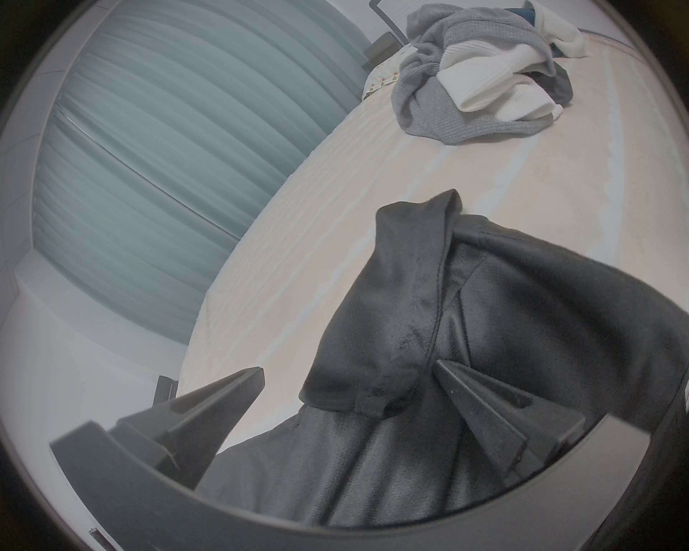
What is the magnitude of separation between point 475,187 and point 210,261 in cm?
170.5

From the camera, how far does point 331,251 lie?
202mm

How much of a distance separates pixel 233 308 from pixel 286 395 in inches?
12.67

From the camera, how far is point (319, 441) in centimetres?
8.5

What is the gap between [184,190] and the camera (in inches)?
38.05

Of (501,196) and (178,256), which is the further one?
(178,256)

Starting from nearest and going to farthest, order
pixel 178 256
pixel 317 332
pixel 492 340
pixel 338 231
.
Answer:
1. pixel 492 340
2. pixel 317 332
3. pixel 338 231
4. pixel 178 256

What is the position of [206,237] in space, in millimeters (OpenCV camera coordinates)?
(-1050, -289, 1211)

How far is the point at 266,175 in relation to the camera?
3.647 ft

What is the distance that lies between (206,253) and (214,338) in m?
1.215

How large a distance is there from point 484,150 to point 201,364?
69.0 centimetres

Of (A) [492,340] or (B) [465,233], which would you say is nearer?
(A) [492,340]

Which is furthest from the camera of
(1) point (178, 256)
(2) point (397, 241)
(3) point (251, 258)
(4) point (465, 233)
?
(1) point (178, 256)

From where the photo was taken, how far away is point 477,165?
11.7cm

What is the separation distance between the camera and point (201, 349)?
47.3 centimetres

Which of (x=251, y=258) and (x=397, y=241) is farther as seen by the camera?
(x=251, y=258)

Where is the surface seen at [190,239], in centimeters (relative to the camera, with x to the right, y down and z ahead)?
(-118.0, -28.1, 117.2)

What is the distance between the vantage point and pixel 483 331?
0.071m

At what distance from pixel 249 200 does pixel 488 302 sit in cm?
142.8

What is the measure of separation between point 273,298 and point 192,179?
134.2 cm

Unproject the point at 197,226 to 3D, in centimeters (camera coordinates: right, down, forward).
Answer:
(-108.6, -36.4, 114.2)

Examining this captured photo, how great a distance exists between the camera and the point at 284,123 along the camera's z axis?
3.101ft

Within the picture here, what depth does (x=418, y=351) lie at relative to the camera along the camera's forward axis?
85 mm
